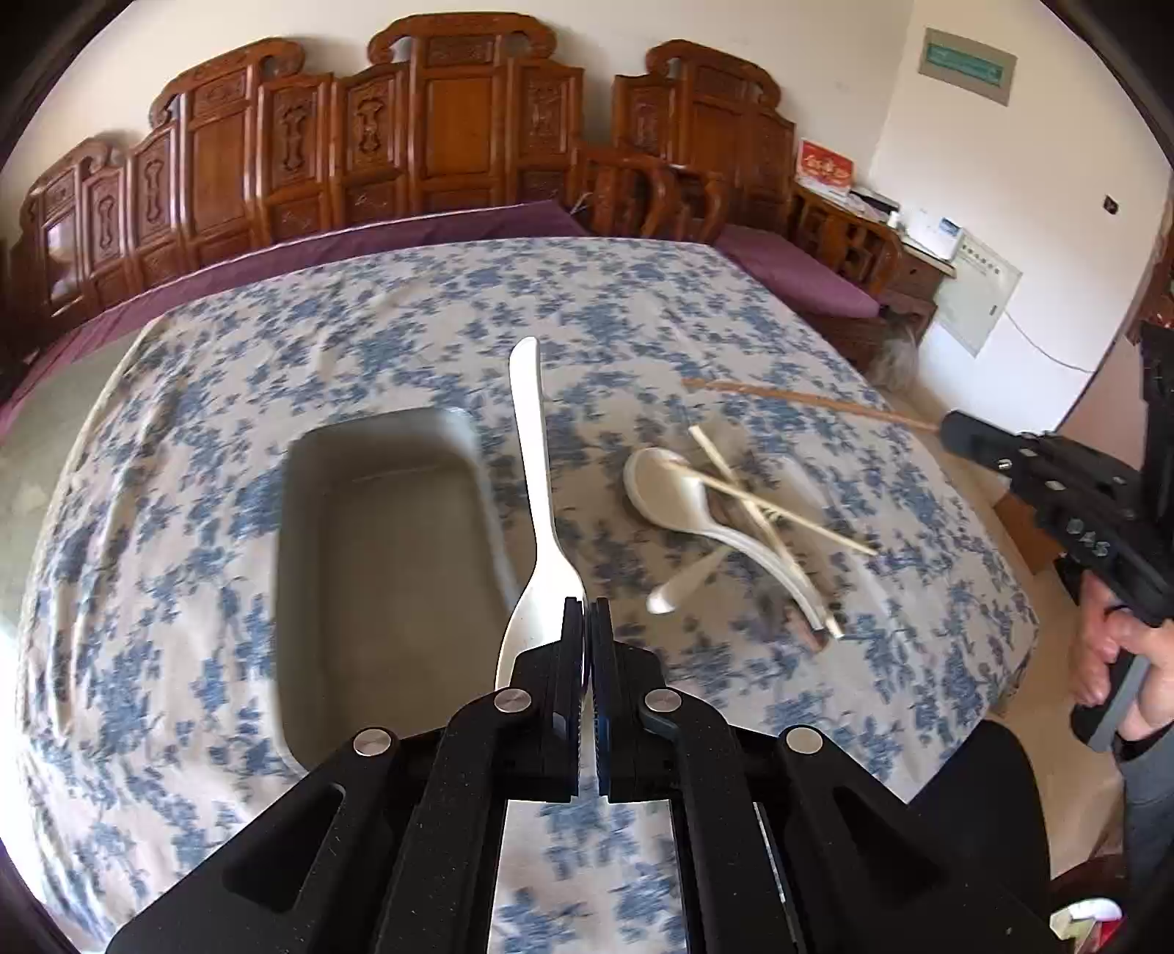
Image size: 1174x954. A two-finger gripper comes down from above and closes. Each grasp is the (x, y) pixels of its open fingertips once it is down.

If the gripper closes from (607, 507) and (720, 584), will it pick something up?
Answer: Yes

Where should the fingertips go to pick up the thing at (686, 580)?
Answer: [[693, 555], [719, 590]]

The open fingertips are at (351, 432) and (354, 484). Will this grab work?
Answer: Yes

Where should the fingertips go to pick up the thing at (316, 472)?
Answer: [[264, 581], [333, 535]]

